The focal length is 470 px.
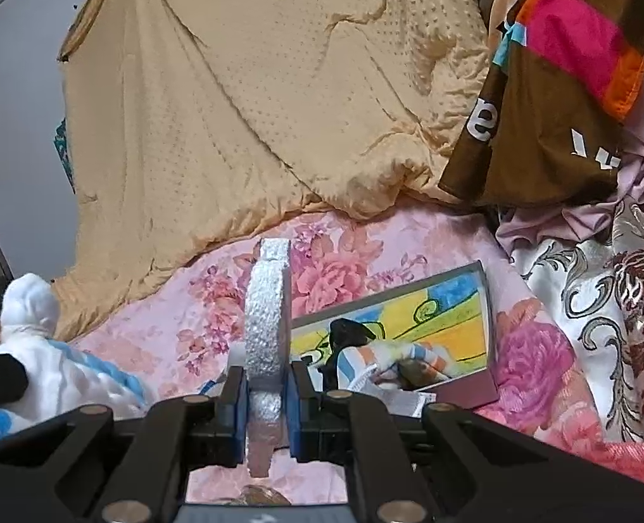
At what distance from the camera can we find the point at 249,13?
1043 millimetres

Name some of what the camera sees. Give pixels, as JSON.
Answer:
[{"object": "box", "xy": [412, 331]}]

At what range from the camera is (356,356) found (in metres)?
0.407

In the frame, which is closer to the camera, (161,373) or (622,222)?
(622,222)

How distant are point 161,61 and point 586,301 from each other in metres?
1.090

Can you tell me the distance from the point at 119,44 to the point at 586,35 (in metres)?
1.246

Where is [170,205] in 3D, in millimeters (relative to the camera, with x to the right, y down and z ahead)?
(-323, -122, 970)

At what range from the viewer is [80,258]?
113.2cm

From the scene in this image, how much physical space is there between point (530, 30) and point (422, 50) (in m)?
0.335

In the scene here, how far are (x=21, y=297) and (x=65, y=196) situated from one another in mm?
1475

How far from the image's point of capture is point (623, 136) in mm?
406

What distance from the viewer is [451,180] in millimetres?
646

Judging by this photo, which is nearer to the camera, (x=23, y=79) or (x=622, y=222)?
(x=622, y=222)

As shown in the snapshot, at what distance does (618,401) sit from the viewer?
10.85 inches

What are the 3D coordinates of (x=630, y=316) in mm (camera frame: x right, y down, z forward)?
(218, 37, 276)

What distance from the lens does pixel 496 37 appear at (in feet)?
1.960

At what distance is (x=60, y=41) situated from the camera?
1.260 metres

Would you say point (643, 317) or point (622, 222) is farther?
point (622, 222)
